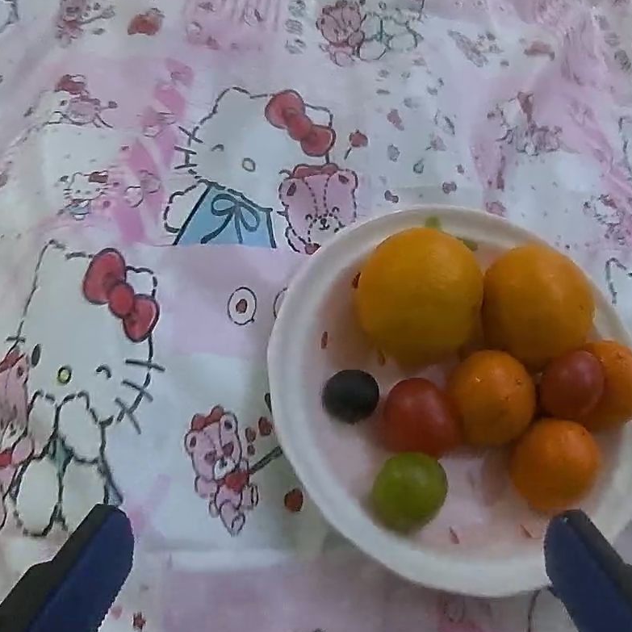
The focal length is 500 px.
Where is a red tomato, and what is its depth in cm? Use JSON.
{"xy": [416, 416], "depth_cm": 20.9}
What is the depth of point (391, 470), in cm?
19.4
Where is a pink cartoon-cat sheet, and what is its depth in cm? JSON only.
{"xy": [237, 62], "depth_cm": 30.2}
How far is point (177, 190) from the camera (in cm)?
24.9
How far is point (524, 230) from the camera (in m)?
0.259
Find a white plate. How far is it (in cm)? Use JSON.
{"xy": [479, 546], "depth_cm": 20.3}
